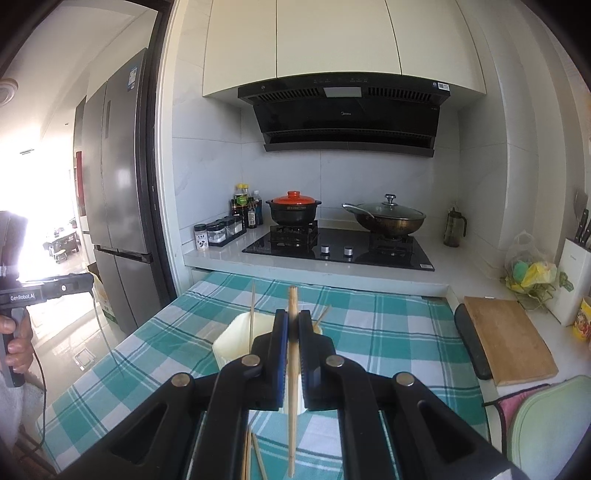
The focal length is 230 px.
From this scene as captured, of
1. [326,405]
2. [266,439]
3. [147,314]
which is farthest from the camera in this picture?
[147,314]

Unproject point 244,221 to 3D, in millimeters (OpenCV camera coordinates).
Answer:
(-260, -190, 1240)

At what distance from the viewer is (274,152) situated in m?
1.212

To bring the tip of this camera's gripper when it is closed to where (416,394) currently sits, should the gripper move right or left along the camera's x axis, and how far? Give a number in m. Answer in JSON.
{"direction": "right", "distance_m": 0.036}

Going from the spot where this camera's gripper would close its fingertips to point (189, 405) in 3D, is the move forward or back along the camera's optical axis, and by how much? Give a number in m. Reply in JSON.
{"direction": "back", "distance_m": 0.079}

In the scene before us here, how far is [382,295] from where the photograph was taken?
67.9cm

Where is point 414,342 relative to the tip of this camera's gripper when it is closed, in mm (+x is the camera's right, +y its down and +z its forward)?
(303, 177, 342)

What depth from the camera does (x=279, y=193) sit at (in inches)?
50.74

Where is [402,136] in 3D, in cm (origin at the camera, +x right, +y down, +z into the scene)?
(52.4, -56.4, 87.5)

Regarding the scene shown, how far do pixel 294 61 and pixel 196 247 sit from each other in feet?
3.007

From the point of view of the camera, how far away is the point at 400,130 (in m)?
0.843

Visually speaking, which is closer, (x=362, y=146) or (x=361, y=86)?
(x=361, y=86)

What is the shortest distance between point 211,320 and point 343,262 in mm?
484

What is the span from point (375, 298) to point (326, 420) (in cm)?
43.4

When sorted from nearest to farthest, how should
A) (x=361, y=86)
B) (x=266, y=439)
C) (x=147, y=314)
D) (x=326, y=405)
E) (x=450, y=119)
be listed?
1. (x=326, y=405)
2. (x=266, y=439)
3. (x=361, y=86)
4. (x=450, y=119)
5. (x=147, y=314)

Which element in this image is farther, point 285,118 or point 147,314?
point 147,314

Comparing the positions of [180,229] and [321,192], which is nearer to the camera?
[180,229]

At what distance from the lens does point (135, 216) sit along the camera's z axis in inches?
33.81

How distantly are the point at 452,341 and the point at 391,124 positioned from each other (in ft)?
2.991

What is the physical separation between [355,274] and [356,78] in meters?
0.738

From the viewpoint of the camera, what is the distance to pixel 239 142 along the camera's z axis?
1.214m

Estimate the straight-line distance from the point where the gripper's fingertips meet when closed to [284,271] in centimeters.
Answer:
64.6

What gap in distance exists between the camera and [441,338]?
464 mm

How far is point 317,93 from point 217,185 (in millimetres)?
668

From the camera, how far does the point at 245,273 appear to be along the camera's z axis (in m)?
0.825

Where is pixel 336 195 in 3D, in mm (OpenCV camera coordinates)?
(246, -328, 1197)

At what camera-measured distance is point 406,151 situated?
3.019ft
